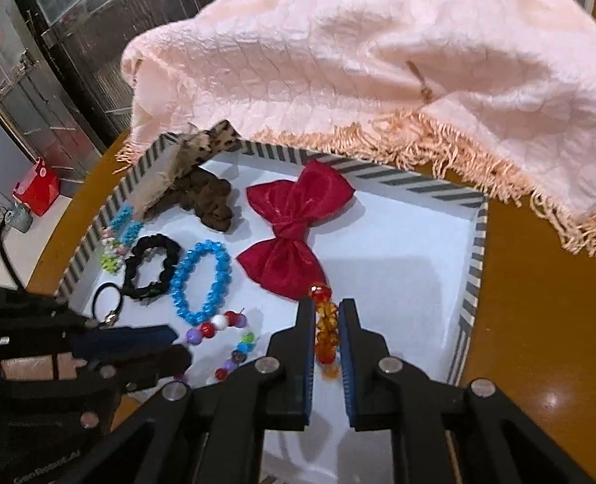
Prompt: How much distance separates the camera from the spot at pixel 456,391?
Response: 0.067 m

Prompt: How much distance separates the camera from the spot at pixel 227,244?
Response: 0.248 m

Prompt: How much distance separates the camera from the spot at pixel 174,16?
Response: 0.555 m

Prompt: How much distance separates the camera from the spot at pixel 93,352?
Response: 0.111 m

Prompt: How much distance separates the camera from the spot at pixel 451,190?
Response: 0.195 m

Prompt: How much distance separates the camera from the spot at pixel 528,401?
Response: 0.136 m

